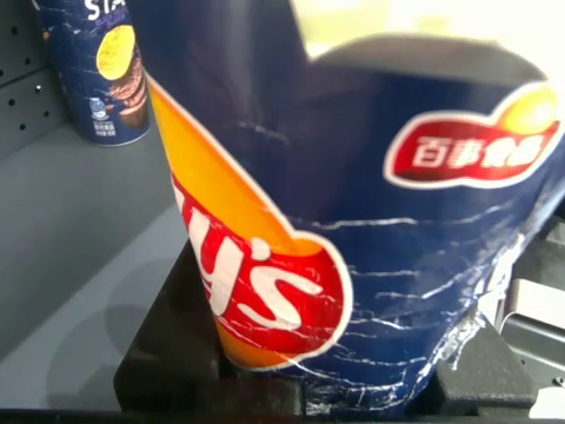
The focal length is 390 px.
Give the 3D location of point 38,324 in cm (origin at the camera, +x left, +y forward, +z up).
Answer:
(14.6, 22.3, -6.7)

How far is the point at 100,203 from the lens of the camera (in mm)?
298

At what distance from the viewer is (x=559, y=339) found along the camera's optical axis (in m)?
0.371

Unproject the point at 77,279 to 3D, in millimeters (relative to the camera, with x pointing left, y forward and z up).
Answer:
(136, 248, -45)

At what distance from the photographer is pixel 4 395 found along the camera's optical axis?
0.634 feet

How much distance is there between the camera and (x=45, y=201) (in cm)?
28.8

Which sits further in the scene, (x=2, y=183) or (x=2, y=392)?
(x=2, y=183)

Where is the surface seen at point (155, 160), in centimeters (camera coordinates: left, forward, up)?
(11.4, 34.4, 4.6)

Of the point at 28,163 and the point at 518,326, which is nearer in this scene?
the point at 28,163

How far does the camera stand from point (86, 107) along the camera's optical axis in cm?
31.9

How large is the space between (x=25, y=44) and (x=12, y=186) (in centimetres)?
11.5

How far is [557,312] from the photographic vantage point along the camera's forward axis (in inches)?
15.09

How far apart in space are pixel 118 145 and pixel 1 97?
9.4cm

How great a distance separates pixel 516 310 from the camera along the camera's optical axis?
0.390 meters

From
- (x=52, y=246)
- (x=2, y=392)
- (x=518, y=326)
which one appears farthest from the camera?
(x=518, y=326)

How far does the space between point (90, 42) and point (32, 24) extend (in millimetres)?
63

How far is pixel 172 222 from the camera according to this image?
0.297 meters

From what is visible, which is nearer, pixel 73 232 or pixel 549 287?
pixel 73 232

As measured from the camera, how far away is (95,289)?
245 millimetres

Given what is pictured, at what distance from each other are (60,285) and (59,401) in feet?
0.246

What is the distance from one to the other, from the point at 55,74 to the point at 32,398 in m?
0.268

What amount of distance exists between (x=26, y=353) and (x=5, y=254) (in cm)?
7.7

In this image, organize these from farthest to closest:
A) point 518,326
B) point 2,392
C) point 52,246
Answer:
point 518,326 → point 52,246 → point 2,392
